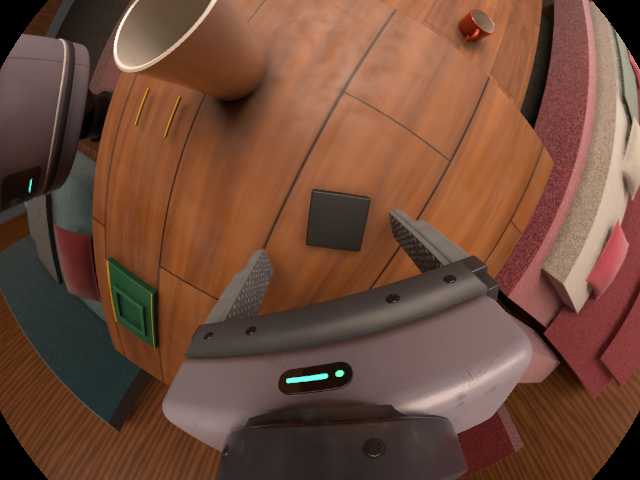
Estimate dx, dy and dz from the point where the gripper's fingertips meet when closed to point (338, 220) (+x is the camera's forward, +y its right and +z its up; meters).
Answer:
(0.006, 0.009, 0.020)

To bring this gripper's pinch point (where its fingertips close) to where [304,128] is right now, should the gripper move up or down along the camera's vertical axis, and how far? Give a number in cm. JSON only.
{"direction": "up", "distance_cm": 9.9}

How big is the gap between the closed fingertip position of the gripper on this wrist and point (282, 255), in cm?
5.6

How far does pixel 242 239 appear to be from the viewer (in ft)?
0.691

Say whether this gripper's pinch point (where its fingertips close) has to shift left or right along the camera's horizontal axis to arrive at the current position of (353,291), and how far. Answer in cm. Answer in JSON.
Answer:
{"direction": "right", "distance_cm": 2.9}

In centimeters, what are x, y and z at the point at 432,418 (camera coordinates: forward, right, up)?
(3.0, 2.3, -3.6)

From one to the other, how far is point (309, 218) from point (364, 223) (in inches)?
1.93

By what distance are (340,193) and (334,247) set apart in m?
0.050

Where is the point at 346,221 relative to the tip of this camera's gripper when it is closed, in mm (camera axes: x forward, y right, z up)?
(6, 16, 19)

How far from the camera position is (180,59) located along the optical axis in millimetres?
63

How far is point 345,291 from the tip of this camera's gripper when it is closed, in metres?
0.073

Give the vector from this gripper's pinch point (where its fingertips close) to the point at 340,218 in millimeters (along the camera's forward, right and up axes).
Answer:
(5, 11, 21)

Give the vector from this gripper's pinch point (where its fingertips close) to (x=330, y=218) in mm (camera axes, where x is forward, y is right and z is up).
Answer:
(5, 2, 21)

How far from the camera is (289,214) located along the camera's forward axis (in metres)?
0.200

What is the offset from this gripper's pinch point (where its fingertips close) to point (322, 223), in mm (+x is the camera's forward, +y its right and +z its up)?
(7, -5, 17)

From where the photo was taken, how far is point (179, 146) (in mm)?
175

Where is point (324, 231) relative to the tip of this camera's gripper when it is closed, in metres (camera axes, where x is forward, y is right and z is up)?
(0.010, -0.003, 0.010)

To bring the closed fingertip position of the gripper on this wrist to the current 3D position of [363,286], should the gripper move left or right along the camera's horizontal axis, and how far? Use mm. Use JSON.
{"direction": "right", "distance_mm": 39}

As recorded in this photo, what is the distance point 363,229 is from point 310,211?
5.0cm

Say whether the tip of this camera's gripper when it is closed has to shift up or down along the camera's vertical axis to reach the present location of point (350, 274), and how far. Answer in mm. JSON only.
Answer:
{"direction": "down", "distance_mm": 33}
